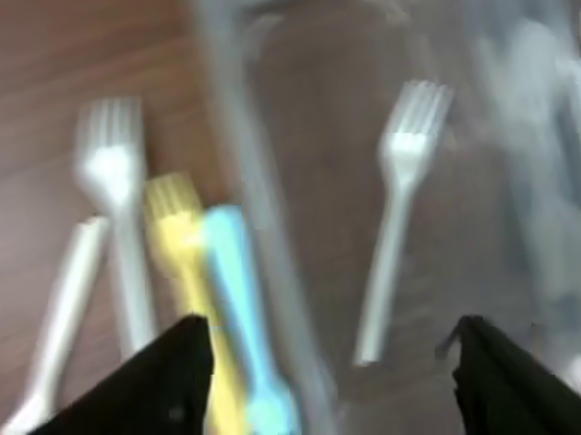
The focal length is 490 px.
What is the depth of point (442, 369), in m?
0.301
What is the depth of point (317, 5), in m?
0.300
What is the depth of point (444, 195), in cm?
30.5
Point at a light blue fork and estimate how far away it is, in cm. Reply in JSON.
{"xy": [272, 411], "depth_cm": 27.9}
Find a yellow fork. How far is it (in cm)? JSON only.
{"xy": [175, 215], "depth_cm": 28.1}
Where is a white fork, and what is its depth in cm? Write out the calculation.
Location: (409, 138)
Endpoints: (359, 326), (426, 81)
Span in pixels = √((426 - 359)² + (326 - 81)²) = 254 px
True span ≈ 15.5 cm
Depth = focal length · true span / span in pixels = 490 · 15.5 / 254 = 29.9 cm
